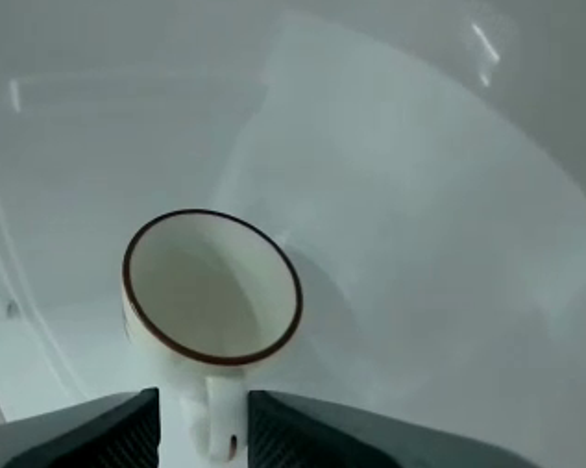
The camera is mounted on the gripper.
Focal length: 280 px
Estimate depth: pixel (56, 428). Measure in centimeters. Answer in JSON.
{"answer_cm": 4.3}

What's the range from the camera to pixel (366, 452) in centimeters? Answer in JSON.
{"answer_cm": 6.0}

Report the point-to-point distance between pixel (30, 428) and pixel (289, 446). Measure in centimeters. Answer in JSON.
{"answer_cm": 7.2}

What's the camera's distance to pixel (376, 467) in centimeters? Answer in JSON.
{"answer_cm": 5.6}

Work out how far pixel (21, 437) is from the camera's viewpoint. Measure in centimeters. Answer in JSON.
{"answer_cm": 3.5}

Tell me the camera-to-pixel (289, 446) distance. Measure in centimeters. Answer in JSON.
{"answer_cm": 6.9}

